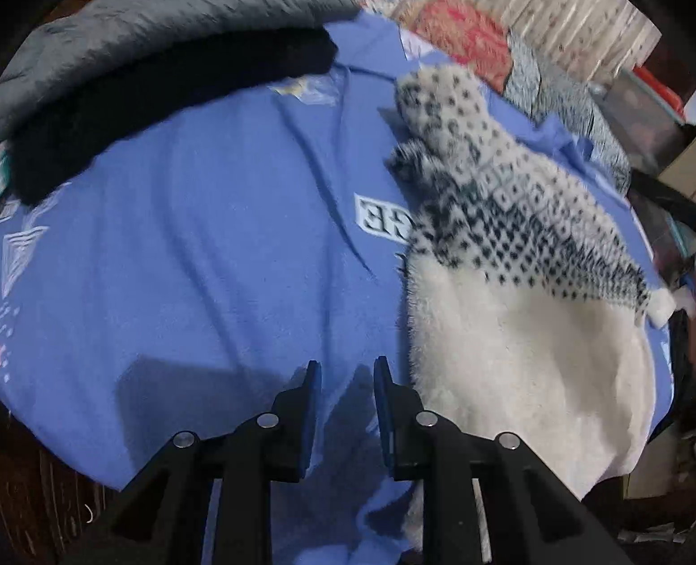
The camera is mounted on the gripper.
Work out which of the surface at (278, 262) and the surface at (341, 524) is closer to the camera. The surface at (341, 524) is closer.
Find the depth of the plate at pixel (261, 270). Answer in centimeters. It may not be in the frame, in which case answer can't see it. can't see it
